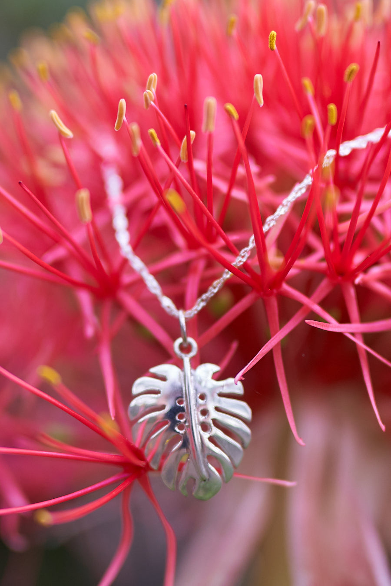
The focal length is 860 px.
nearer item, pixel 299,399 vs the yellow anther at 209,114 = yellow anther at 209,114
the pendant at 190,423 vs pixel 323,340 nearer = pendant at 190,423
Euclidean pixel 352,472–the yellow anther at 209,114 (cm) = 6
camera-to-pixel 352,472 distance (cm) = 14
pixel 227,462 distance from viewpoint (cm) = 10
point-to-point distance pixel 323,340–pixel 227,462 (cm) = 3
